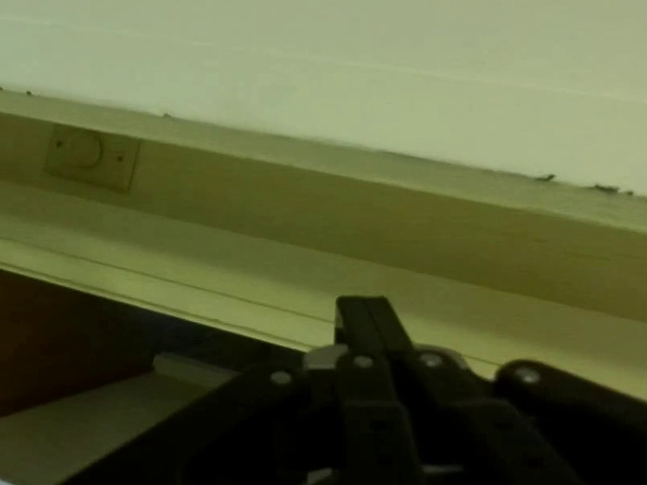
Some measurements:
how far is it the point at [422, 95] to the point at [475, 329]
Give it in centimeters. Answer: around 35.1cm
Which is at a greater distance from the camera, the point at [312, 18] or the point at [475, 329]? Answer: the point at [475, 329]
What is the true 3D distance from the point at [561, 83] to the point at [141, 38]? Give it in centimeters. Answer: around 17.6cm
Which object has the greater depth, the point at [141, 38] or the point at [367, 270]? Answer: the point at [367, 270]
